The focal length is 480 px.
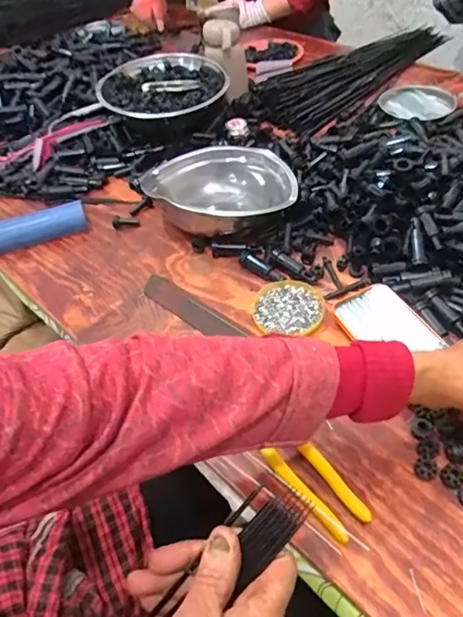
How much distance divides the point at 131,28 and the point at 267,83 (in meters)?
0.594

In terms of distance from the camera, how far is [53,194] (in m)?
0.780

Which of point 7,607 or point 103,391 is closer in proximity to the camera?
point 103,391

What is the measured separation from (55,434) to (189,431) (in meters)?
0.085

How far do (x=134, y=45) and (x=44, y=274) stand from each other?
86.4 cm

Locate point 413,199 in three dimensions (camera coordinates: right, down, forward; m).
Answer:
(0.243, -0.146, 0.625)

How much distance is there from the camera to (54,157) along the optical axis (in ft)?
2.769

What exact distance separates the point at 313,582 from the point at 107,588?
0.258 meters

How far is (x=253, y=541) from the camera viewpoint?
12.48 inches

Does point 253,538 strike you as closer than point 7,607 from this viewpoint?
Yes

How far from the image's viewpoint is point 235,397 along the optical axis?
329mm

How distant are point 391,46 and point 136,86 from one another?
0.623m

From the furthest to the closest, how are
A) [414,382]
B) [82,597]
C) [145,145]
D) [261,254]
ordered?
[145,145] → [261,254] → [82,597] → [414,382]

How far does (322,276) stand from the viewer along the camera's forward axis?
603 mm

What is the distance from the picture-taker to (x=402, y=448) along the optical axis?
440 mm

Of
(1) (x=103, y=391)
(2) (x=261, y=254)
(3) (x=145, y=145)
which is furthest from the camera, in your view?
(3) (x=145, y=145)

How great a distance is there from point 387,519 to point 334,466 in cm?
6.1

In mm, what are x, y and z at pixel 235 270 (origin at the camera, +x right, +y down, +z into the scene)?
(7, -50, 634)

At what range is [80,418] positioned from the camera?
279 mm

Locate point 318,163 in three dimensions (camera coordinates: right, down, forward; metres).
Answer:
(0.133, -0.222, 0.725)

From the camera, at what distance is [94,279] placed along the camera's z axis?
658 mm

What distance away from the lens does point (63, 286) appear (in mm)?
661

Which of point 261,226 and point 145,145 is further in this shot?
point 145,145
